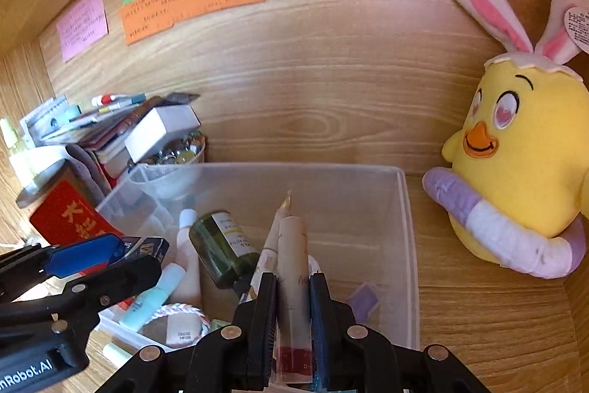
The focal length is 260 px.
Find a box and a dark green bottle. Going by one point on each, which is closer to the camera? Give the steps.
Box: at (168, 123), depth: about 26.0 cm
Dark green bottle: at (225, 250), depth: about 18.3 cm
Comparison: 18.3 < 26.0
Closer: dark green bottle
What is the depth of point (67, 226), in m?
0.163
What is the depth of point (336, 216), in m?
0.224
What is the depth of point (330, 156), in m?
0.309
